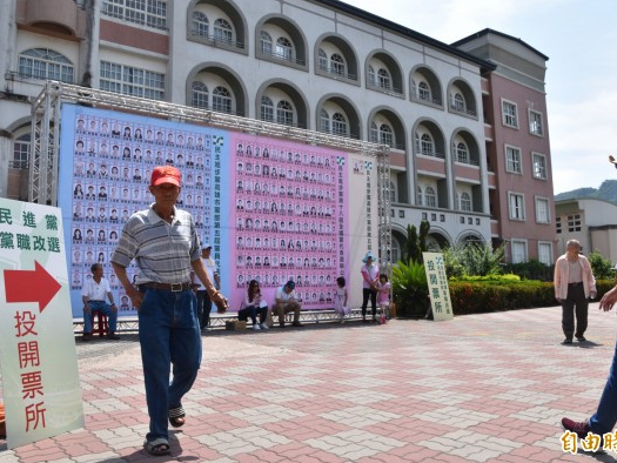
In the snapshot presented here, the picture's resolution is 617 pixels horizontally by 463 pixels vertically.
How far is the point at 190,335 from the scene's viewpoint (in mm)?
3640

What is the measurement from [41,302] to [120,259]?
2.58 ft

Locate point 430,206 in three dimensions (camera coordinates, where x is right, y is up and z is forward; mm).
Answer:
(7421, 1532, 31850)

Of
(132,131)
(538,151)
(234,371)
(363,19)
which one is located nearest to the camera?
(234,371)

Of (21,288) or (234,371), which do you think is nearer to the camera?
(21,288)

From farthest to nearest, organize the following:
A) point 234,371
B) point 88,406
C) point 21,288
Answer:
point 234,371, point 88,406, point 21,288

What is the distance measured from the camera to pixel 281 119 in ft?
85.7

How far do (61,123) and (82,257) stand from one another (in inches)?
97.9

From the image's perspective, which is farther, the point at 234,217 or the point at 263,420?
the point at 234,217

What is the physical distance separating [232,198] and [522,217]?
97.9ft

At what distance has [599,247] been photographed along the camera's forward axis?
44428mm

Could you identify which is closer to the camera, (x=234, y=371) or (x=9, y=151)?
(x=234, y=371)

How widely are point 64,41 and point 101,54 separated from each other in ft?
4.62

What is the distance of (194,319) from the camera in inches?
145

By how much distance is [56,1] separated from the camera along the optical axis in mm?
19899

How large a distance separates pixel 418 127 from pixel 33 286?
30.0 metres

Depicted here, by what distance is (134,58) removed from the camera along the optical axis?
21879 millimetres

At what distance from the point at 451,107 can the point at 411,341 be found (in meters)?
26.7

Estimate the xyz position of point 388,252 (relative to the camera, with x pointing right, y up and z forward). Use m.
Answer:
(2.26, -0.58, 14.85)

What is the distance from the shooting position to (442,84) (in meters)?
32.4

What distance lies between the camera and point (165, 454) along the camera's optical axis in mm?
3240

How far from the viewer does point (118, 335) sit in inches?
395

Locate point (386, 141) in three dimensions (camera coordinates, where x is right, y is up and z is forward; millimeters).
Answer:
(4466, 5171, 30222)
